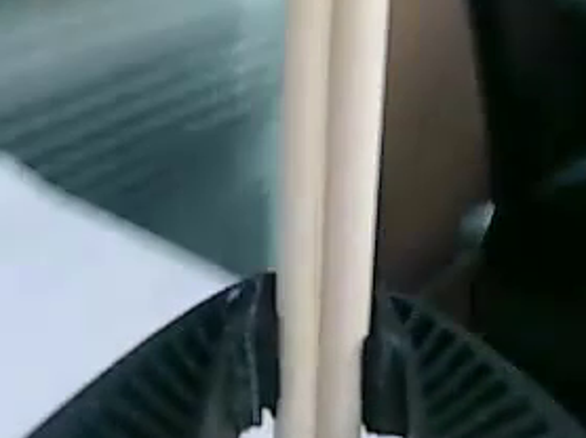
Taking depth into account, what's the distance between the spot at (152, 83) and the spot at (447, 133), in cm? My estimate is 48 centimeters.
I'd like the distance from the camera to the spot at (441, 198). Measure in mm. The camera is 1313 millimeters from the spot at (441, 198).
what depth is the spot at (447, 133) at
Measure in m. About 1.27 meters.
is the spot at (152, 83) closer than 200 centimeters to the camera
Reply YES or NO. YES
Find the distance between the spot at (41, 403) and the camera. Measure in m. Around 0.54 meters.
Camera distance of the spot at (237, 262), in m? Close to 1.10 meters.
